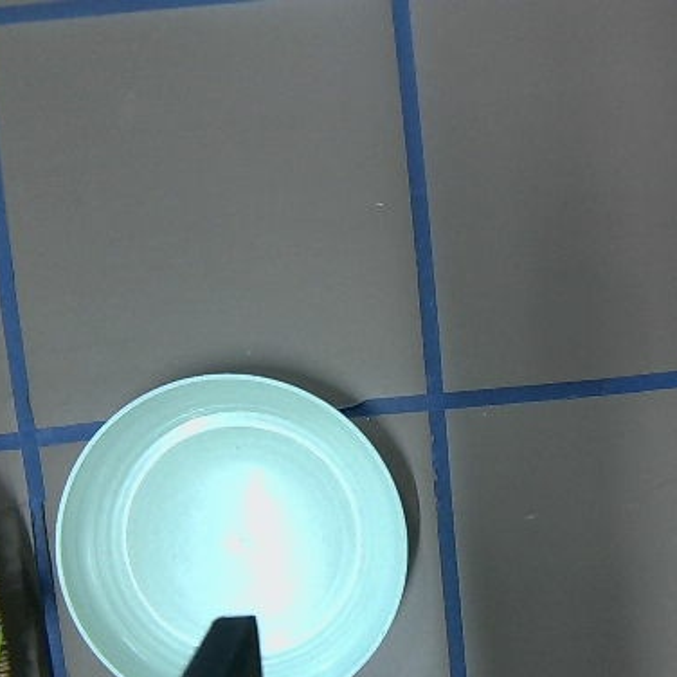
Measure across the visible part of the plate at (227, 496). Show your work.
Real span ≈ 19.4 cm
Edges: (59, 520), (405, 563)
Span in the image = √((405 - 59)² + (563 - 520)²) = 349 px
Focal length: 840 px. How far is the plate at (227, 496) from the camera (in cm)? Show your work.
Distance from the camera = focal length · real span / span in the image = 840 · 19.4 / 349 = 46.7 cm
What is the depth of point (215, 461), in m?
0.487
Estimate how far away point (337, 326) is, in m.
0.485
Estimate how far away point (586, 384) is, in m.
0.491
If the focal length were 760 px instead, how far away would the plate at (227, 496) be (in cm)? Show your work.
Distance from the camera = focal length · real span / span in the image = 760 · 19.4 / 349 = 42.2 cm
